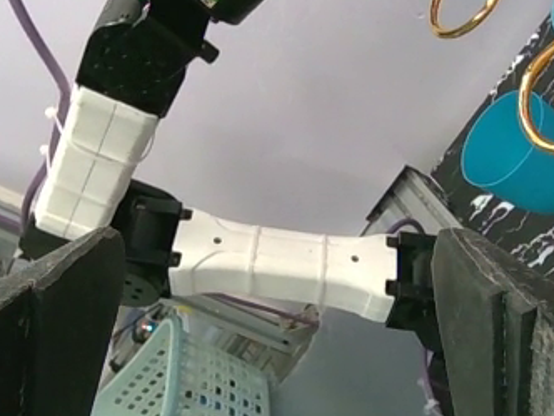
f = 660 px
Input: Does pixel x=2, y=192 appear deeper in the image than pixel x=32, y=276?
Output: Yes
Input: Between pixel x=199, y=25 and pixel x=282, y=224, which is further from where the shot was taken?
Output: pixel x=282, y=224
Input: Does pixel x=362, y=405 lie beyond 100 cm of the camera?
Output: No
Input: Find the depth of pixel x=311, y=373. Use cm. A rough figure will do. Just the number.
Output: 89
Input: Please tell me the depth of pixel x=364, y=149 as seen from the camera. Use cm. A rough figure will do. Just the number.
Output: 87
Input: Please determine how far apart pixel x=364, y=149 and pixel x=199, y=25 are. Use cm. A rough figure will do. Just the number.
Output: 53
